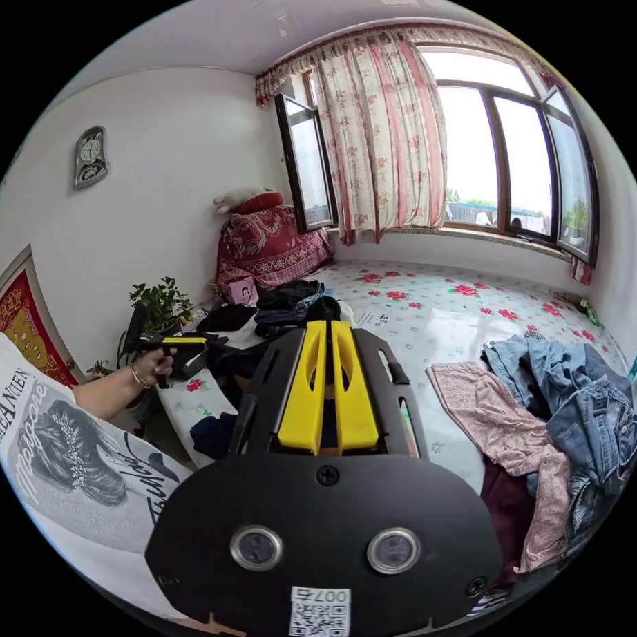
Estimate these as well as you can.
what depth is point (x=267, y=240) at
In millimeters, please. 1550 mm.
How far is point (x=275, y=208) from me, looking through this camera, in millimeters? Depth: 1625 mm.
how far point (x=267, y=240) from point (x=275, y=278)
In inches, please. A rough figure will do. It's about 13 in.
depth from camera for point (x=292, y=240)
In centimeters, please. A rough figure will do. The depth is 176 cm.
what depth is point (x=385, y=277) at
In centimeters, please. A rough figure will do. Estimated at 168 cm.
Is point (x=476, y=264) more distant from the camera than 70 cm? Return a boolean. True
